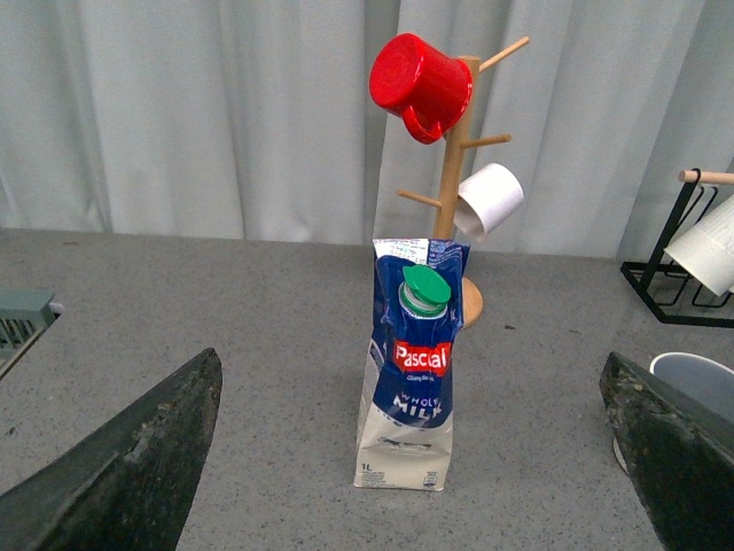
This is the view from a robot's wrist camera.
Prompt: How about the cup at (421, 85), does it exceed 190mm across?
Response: No

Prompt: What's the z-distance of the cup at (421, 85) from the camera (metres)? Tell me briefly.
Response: The distance from the camera to the cup at (421, 85) is 0.387m.

